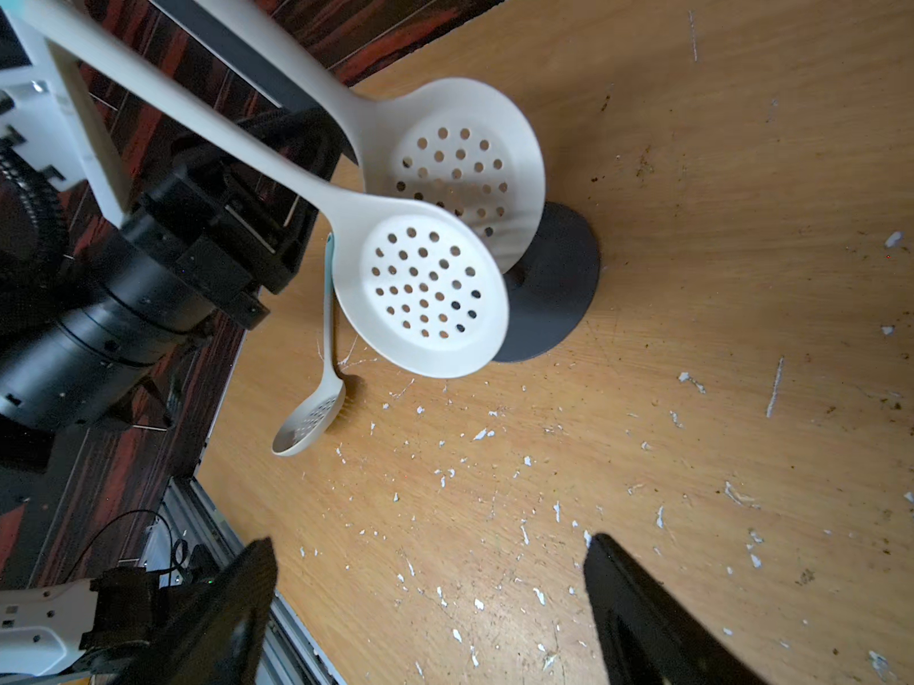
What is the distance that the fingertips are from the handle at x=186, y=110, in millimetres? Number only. 162
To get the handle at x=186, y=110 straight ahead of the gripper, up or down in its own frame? up
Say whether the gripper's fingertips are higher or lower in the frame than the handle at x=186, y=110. lower
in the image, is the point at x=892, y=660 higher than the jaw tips no
